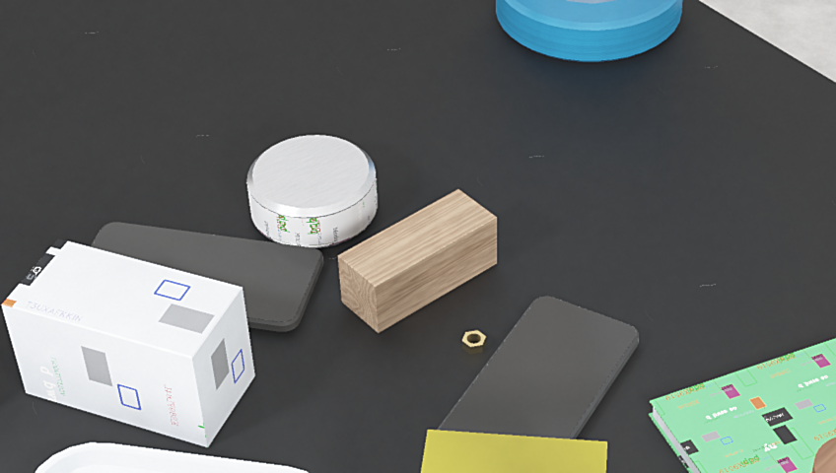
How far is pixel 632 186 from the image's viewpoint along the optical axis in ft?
3.628

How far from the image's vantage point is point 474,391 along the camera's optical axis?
3.136 ft

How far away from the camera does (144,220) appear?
1097mm

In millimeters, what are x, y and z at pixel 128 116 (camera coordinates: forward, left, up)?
(1185, 211, 87)

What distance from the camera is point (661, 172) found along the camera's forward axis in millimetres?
1116

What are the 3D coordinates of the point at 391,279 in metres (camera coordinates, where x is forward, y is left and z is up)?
(0.988, 0.016, -0.026)

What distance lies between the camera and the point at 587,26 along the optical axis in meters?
1.194

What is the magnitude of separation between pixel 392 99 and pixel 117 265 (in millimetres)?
310

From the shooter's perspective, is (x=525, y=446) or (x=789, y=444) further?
(x=789, y=444)

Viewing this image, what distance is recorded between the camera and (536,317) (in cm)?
100.1

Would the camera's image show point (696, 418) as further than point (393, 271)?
No

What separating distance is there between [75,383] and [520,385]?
26.0cm

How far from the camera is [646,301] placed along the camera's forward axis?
1.021 meters

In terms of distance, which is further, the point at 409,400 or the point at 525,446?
the point at 409,400

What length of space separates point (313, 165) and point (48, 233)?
0.602ft

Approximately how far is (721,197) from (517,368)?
0.714 ft

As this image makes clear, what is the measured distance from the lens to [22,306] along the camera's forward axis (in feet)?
3.040
